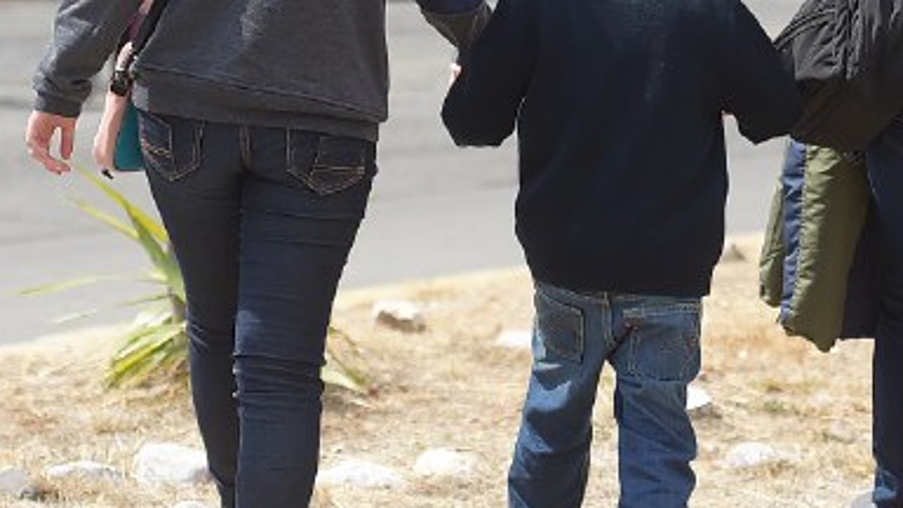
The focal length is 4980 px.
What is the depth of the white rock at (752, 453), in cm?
1103.6
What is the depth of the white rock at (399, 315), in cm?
1331.3
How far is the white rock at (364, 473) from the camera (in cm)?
1051.7
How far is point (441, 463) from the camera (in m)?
10.687
